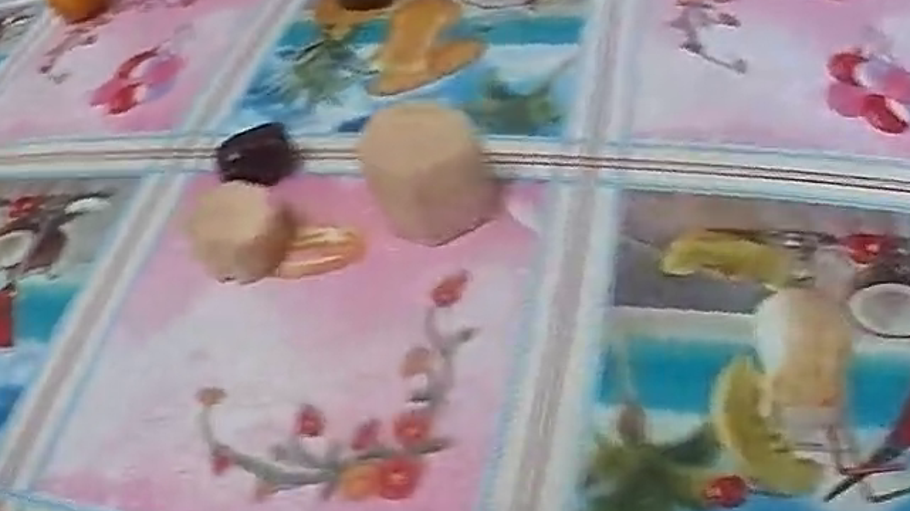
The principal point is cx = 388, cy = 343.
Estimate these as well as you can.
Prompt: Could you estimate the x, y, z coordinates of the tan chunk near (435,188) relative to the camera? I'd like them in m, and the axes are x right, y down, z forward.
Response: 0.014, -0.041, 0.236

